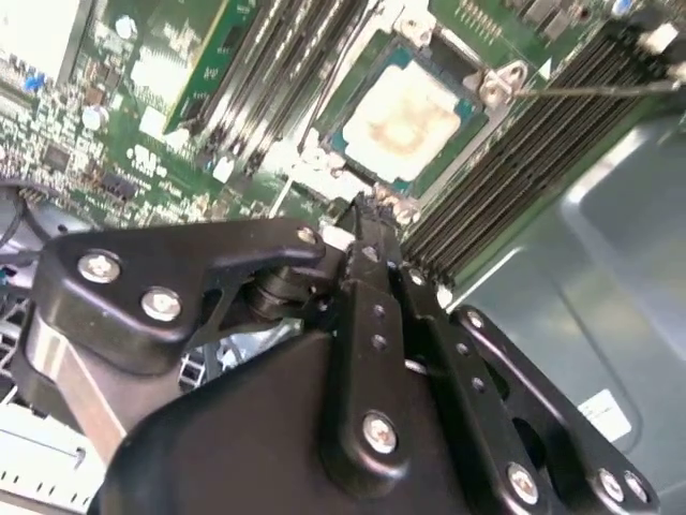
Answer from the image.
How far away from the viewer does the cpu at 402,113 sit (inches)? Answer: Its depth is about 7.5 inches.
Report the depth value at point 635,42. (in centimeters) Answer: 17.0 centimeters or so.
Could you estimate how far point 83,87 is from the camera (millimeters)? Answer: Estimated at 193 millimeters.
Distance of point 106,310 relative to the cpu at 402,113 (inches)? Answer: Roughly 6.2 inches in a straight line.
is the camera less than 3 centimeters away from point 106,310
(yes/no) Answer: no
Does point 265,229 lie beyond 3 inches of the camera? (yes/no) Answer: yes
